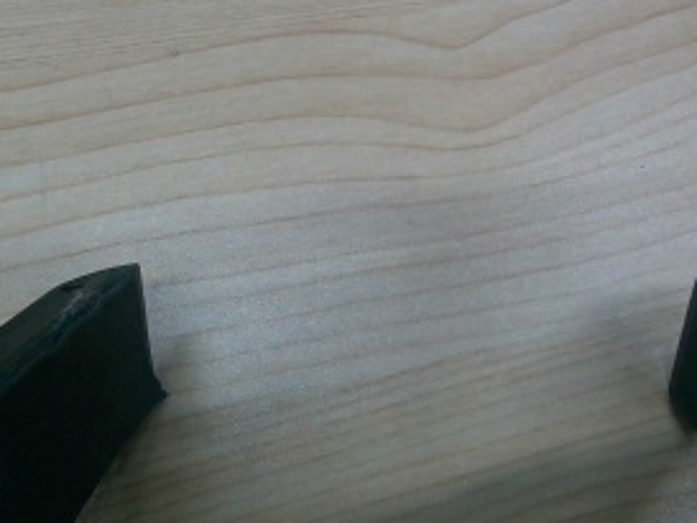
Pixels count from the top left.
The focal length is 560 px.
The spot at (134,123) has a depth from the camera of 0.123 m.
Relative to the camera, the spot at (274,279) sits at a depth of 0.106 m.
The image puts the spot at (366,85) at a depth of 0.127 m.
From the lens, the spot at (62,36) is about 0.135 m away.
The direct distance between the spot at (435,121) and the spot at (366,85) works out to 0.018 m.
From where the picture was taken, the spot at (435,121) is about 0.122 m away.
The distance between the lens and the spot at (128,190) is 0.116 m.
